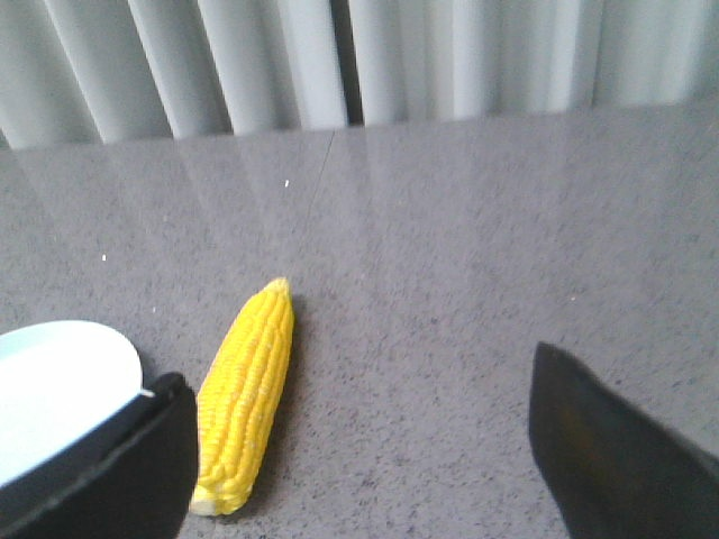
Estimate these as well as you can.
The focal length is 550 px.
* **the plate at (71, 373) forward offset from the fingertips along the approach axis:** 255 millimetres
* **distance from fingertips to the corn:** 220 millimetres
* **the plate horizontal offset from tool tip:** left by 214 millimetres
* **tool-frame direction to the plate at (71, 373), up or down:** down
